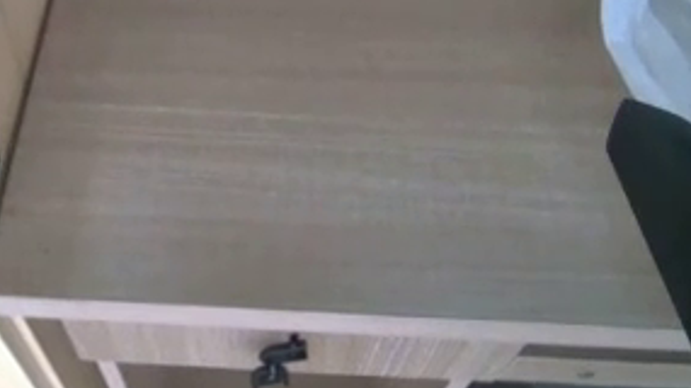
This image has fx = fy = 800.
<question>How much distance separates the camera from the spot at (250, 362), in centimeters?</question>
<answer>About 52 cm.</answer>
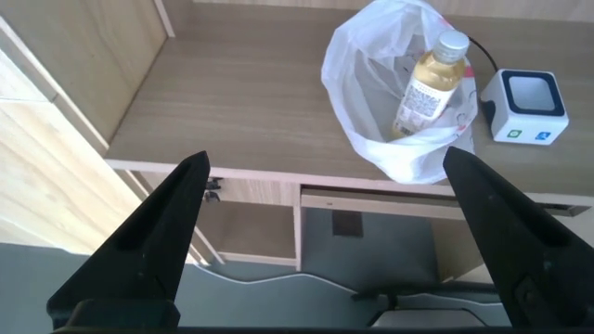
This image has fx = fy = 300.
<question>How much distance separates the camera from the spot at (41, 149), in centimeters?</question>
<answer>About 50 cm.</answer>
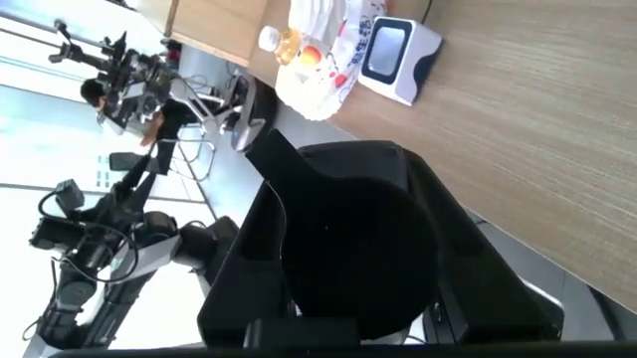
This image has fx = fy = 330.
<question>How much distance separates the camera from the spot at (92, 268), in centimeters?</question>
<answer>About 56 cm.</answer>
